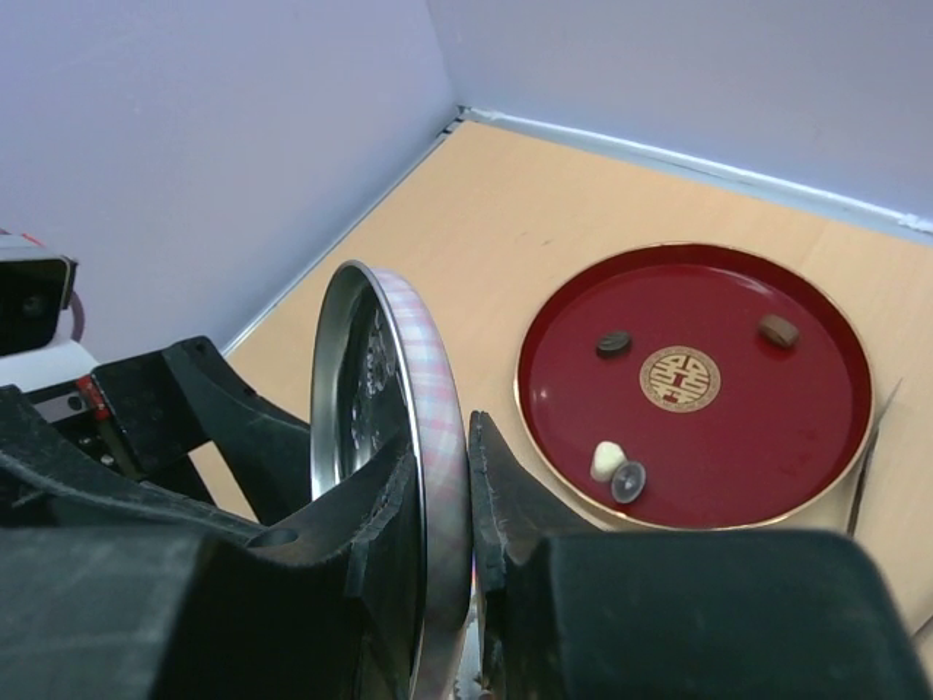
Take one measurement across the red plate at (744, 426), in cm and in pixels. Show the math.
Real span ≈ 29.6 cm
Edges: (518, 386), (872, 386)
Span in pixels = 872 - 518 = 354 px
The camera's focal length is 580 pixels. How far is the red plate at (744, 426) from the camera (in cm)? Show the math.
Depth = focal length · real span / span in pixels = 580 · 29.6 / 354 = 48.5 cm
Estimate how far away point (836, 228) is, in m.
0.586
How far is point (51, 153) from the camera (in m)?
0.529
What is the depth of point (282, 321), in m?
0.706
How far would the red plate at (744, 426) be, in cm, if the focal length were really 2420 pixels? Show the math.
Depth = focal length · real span / span in pixels = 2420 · 29.6 / 354 = 202.4 cm
